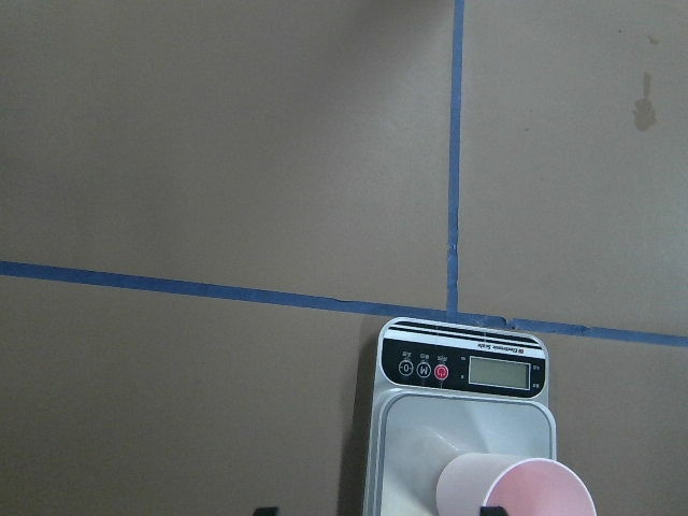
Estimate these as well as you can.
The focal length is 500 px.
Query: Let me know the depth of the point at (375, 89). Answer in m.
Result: 0.448 m
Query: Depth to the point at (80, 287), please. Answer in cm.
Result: 36.1 cm
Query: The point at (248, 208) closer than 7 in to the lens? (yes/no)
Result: no
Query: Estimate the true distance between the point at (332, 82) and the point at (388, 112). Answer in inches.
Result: 2.2 in
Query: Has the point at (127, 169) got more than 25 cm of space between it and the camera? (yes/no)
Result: yes
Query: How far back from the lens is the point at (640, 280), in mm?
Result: 477 mm
